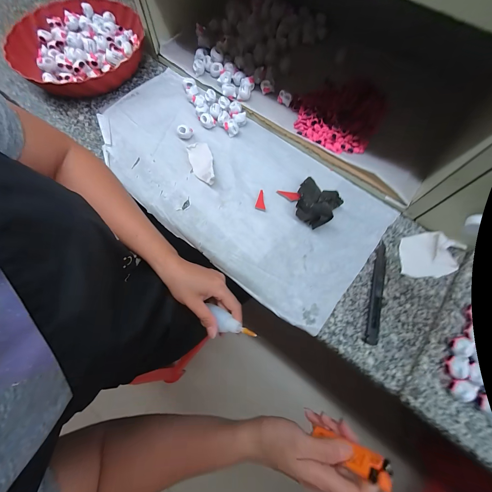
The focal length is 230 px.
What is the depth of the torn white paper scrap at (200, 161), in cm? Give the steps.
Edge pixels: (197, 142), (208, 185)
Actual span across the view ≈ 7.0 cm
Span in the image = √((208 − 197)² + (185 − 142)²) = 44 px
Depth = focal length × actual span ÷ span in the image = 230 × 7.0 ÷ 44 = 36.6 cm
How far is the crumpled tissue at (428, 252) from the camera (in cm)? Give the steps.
Edge pixels: (398, 248), (466, 247)
Actual span across the view ≈ 9.7 cm
Span in the image = √((466 − 398)² + (248 − 247)²) = 68 px
Depth = focal length × actual span ÷ span in the image = 230 × 9.7 ÷ 68 = 32.8 cm
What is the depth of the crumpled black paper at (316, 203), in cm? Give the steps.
Edge pixels: (297, 191), (333, 216)
Actual span across the view ≈ 6.5 cm
Span in the image = √((333 − 297)² + (216 − 191)²) = 44 px
Depth = focal length × actual span ÷ span in the image = 230 × 6.5 ÷ 44 = 34.0 cm
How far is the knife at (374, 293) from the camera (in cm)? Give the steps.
Edge pixels: (383, 243), (370, 345)
Actual span across the view ≈ 14.0 cm
Span in the image = √((383 − 370)² + (345 − 243)²) = 103 px
Depth = focal length × actual span ÷ span in the image = 230 × 14.0 ÷ 103 = 31.3 cm
